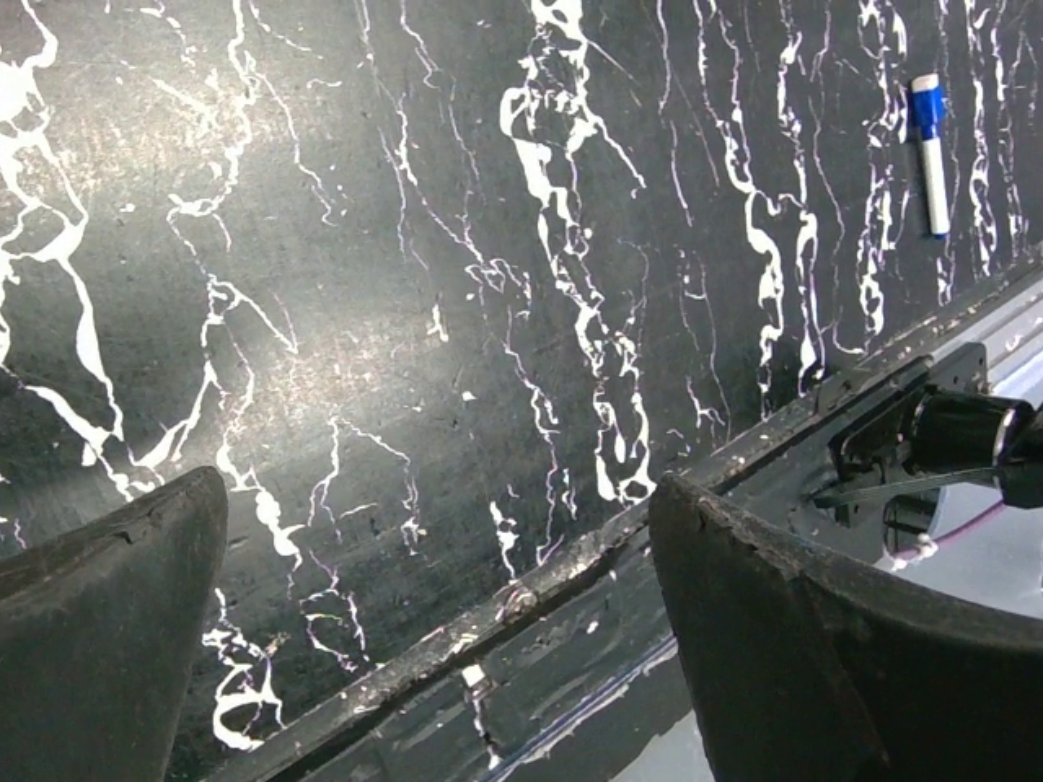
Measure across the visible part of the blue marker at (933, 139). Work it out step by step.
Actual span ≈ 11.1 cm
Opposite edges: (925, 76), (945, 234)
Span in pixels = sqrt((945 - 925)^2 + (234 - 76)^2) = 159 px
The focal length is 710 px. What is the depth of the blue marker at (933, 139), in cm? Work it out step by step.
Depth = focal length * actual span / span in pixels = 710 * 11.1 / 159 = 49.6 cm
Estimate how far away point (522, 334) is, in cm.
32.0
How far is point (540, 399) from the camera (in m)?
0.331
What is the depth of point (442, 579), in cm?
31.6
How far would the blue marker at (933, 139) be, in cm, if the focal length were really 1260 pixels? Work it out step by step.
Depth = focal length * actual span / span in pixels = 1260 * 11.1 / 159 = 88.0 cm
